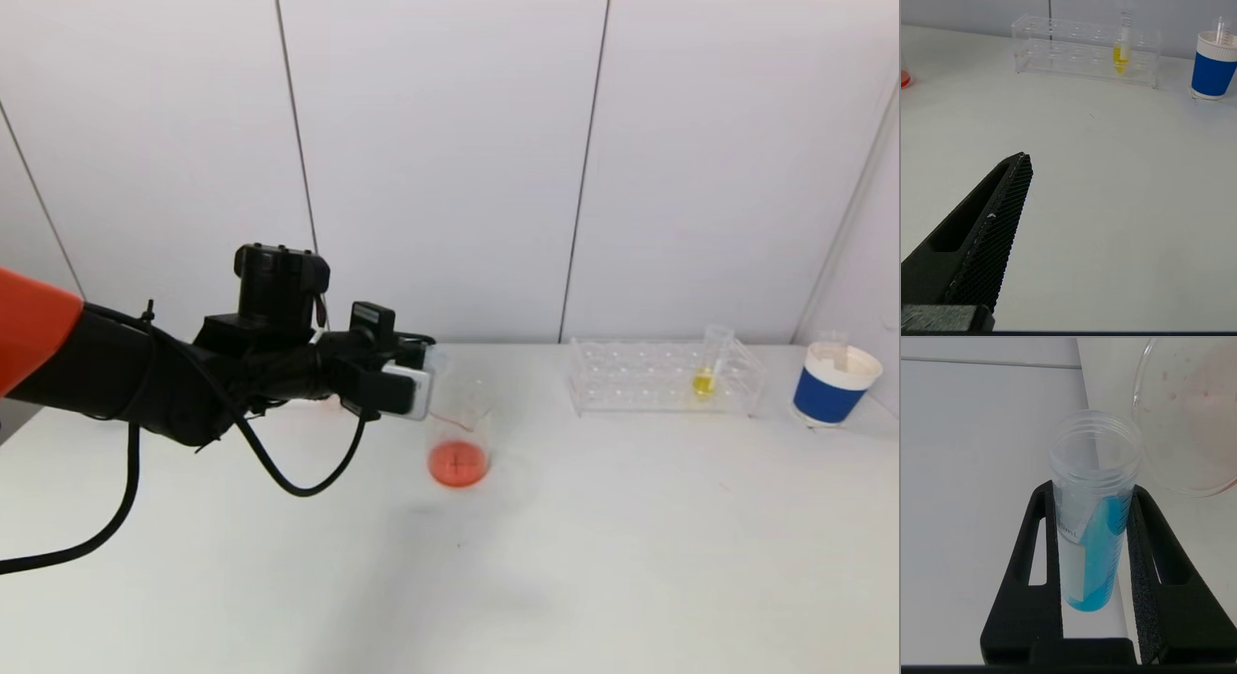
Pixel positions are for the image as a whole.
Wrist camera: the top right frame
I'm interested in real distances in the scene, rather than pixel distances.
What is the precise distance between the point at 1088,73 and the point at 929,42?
12.40 inches

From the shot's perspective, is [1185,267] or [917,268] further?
[1185,267]

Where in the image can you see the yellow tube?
(1120, 56)

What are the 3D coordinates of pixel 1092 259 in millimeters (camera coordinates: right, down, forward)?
(20, 74, 245)

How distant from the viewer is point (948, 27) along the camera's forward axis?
698mm

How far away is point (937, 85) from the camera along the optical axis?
1.584ft

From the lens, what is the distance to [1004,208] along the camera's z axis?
0.104 metres

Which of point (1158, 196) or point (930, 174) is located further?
point (930, 174)

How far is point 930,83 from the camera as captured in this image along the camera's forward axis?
488mm

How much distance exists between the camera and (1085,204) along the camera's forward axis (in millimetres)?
294

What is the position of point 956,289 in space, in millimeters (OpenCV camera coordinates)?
(-25, 28, 74)

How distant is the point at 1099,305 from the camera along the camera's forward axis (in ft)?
0.707

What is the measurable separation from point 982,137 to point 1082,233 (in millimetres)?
183

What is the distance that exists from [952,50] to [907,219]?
417mm

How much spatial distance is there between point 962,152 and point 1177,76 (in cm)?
39.9

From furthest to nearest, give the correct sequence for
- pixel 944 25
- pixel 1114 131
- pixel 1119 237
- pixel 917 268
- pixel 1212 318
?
pixel 944 25 > pixel 1114 131 > pixel 1119 237 > pixel 1212 318 > pixel 917 268

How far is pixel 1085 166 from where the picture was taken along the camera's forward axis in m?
0.338

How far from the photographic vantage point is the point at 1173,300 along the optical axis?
0.214 metres
